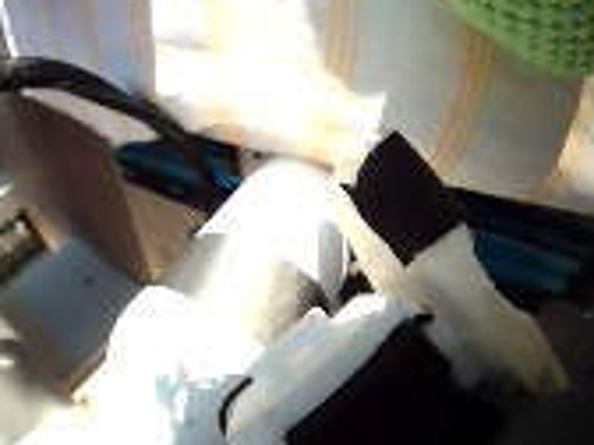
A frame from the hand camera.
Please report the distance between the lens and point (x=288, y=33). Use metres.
It's roughly 0.114 metres from the lens.
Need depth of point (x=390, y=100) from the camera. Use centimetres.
12.3 centimetres from the camera.
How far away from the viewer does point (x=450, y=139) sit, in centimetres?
The camera is 12.6 centimetres from point (x=450, y=139).
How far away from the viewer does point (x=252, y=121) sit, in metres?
The depth is 0.155 metres.
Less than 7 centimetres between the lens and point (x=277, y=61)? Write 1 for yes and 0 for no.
0
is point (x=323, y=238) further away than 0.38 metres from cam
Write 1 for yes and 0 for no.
0
